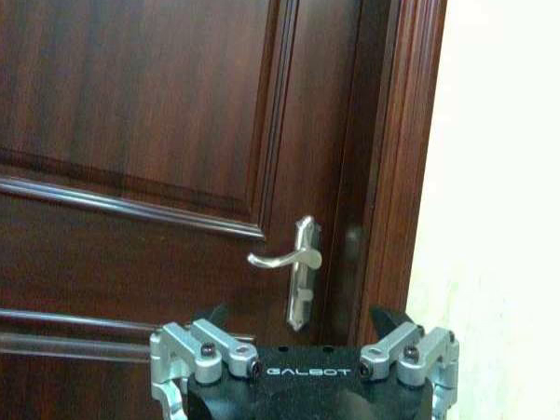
- the spot at pixel (x=227, y=263) camera distance: 0.504 m.
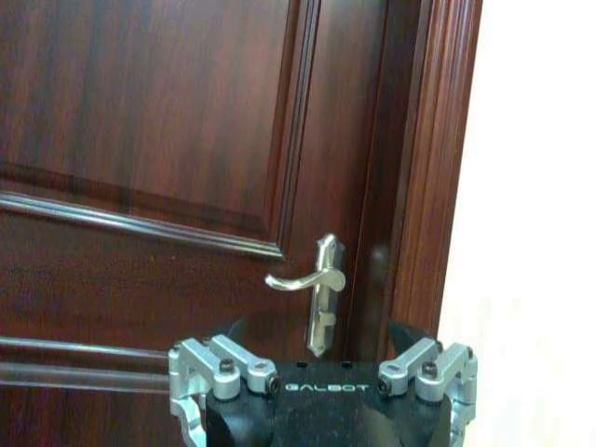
- the spot at pixel (x=572, y=249) camera distance: 0.495 m.
